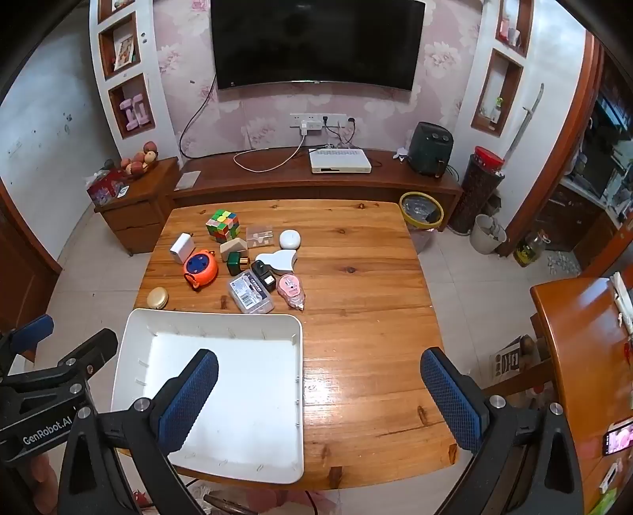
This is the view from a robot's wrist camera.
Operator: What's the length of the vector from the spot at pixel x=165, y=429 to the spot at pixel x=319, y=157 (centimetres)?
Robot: It comes to 136.5 centimetres.
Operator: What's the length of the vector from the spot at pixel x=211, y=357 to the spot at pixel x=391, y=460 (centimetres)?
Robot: It comes to 36.8 centimetres.
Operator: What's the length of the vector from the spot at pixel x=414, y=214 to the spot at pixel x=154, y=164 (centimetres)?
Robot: It comes to 154.7 centimetres.
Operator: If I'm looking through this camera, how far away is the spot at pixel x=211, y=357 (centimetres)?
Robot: Somewhere near 10.3 centimetres.
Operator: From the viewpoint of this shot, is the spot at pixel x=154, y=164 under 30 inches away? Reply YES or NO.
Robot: NO.
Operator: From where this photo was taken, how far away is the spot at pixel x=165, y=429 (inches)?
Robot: 2.4 inches from the camera.
